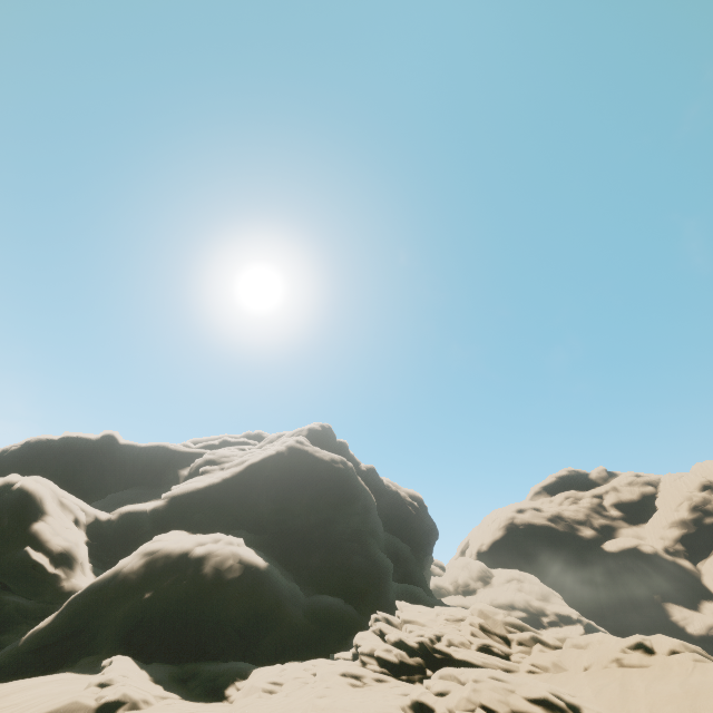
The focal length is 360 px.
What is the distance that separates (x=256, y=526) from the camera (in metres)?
35.1

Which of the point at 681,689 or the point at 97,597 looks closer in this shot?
the point at 681,689

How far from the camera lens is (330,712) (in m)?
10.0

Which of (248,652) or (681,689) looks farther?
(248,652)

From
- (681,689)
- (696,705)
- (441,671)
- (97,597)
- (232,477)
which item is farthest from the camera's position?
(232,477)

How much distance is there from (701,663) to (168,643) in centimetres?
2208

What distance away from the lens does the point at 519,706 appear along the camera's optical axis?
962 centimetres

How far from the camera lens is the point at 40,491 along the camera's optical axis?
2241 cm

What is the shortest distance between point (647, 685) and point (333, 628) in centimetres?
2160

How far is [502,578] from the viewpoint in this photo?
7919 centimetres

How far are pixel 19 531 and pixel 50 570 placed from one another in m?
3.45

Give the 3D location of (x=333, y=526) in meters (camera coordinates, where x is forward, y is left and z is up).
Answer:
(38.34, 2.46, -18.27)

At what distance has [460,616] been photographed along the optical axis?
60.5 ft

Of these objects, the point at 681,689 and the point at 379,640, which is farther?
the point at 379,640

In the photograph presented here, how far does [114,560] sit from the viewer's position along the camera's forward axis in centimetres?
2883

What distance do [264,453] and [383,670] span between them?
94.5 feet

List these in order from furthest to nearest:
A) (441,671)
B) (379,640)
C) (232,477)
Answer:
1. (232,477)
2. (379,640)
3. (441,671)

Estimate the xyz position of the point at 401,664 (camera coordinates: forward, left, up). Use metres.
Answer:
(15.29, -1.94, -13.21)

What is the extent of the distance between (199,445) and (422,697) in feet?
160

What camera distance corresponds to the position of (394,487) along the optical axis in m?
66.2

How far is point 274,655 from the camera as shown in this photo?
71.5 ft

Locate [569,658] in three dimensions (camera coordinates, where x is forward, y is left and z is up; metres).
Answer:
(13.91, -8.32, -11.80)

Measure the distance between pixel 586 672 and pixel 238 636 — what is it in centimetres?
1770
